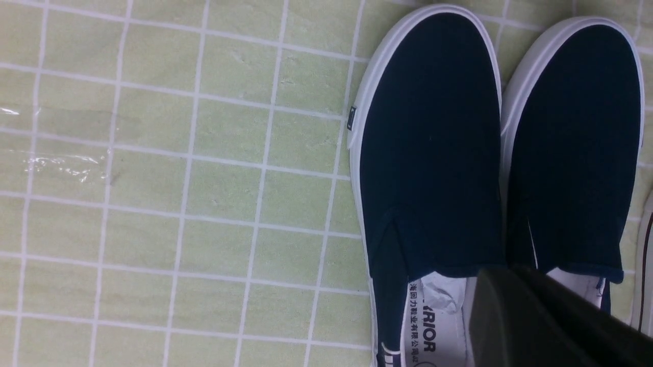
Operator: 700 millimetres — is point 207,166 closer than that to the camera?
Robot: yes
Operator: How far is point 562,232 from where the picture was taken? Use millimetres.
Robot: 263
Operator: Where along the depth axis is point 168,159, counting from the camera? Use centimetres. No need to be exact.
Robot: 30
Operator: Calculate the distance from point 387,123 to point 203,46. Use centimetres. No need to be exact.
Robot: 13
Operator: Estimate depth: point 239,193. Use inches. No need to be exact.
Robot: 12
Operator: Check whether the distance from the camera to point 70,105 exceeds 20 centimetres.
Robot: yes
